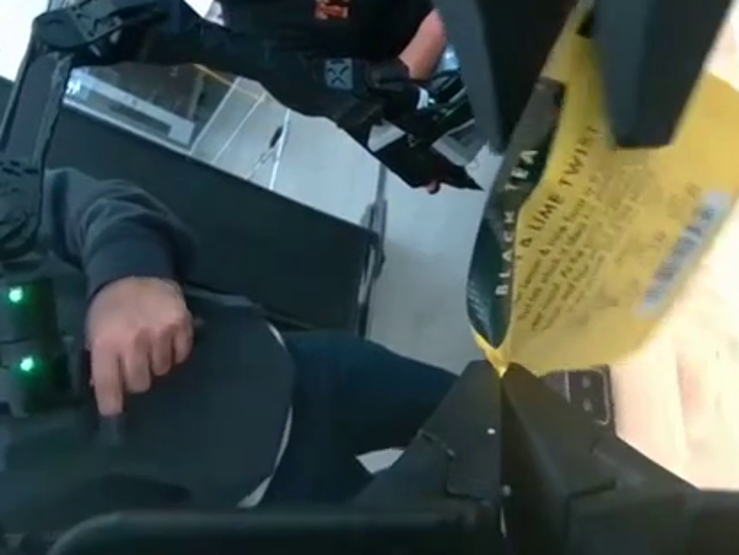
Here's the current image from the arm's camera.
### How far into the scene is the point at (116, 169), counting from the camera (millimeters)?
Approximately 2198 millimeters.

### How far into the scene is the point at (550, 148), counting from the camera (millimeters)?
Approximately 86 millimeters.

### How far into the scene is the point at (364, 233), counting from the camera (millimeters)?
Approximately 2772 millimeters.

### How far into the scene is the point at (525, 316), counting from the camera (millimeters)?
Approximately 99 millimeters.

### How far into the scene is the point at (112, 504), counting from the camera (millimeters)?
Approximately 566 millimeters.

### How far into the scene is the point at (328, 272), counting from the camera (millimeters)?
Approximately 2601 millimeters.

